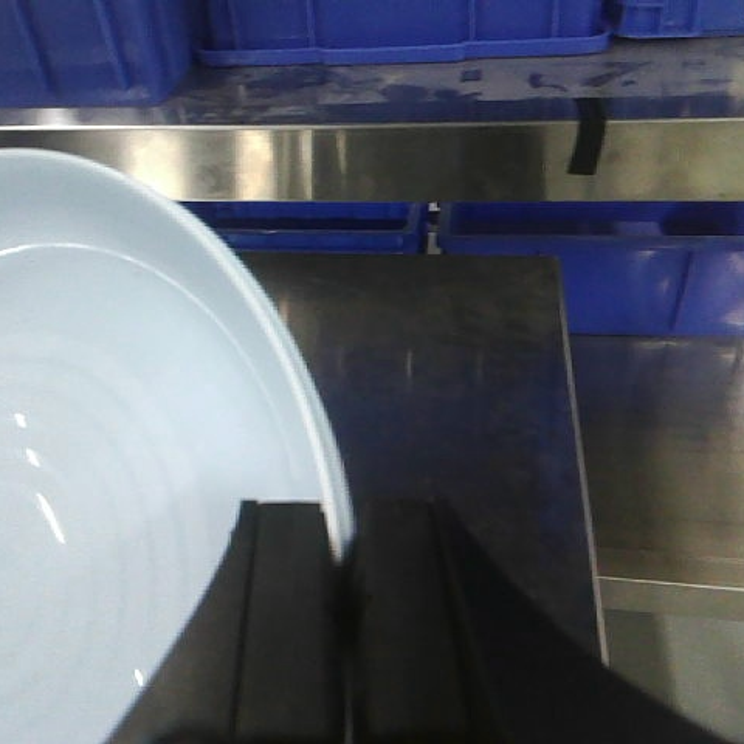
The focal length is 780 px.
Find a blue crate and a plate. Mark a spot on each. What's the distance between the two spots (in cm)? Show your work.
Blue crate: at (253, 31), depth ~ 69.4 cm
Plate: at (78, 383), depth ~ 16.8 cm
Difference in the image plane ~ 28.8 cm
Depth difference = 69.4 - 16.8 = 52.6 cm
Distance = sqrt(difference in the image plane**2 + depth difference**2) = sqrt(28.8**2 + 52.6**2) = 60.0 cm
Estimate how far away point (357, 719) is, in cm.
7.7
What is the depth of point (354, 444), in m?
0.44
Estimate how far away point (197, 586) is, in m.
0.15
